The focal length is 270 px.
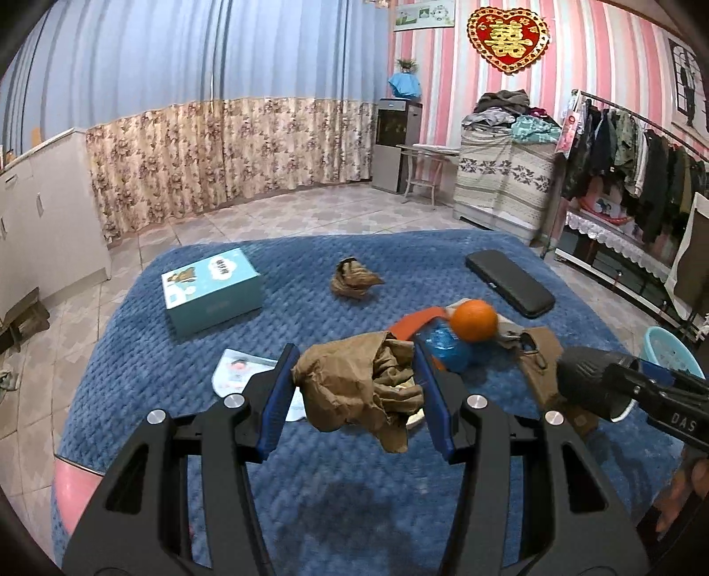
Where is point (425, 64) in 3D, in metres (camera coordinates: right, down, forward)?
(0.748, -2.300, 2.149)

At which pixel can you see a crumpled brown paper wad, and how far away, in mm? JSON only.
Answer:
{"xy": [359, 390], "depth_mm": 95}

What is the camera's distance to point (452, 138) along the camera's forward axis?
2355 millimetres

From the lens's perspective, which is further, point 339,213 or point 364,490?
point 339,213

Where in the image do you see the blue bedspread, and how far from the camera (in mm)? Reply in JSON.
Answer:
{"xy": [354, 501], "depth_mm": 142}

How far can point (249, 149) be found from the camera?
6.727 feet

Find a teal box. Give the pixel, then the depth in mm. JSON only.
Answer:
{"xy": [212, 288], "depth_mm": 259}

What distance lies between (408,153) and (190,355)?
8.825 ft

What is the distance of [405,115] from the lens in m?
2.35

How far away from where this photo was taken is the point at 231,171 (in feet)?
6.69

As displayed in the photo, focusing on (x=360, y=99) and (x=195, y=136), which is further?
(x=360, y=99)

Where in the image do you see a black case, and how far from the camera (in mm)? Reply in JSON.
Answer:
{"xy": [509, 282], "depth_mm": 360}

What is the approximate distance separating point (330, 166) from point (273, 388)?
2.88m

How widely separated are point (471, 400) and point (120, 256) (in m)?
2.12

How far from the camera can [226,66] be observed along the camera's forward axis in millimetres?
1481

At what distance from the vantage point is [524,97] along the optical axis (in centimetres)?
149.9

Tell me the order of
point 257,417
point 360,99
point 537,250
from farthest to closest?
point 360,99, point 537,250, point 257,417

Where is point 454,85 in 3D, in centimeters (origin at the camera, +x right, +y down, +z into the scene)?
(99.0, -195.2, 206.4)

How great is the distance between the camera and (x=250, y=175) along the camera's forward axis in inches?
85.84

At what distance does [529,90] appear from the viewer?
1.57 meters

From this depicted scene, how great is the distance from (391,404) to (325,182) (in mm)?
2873
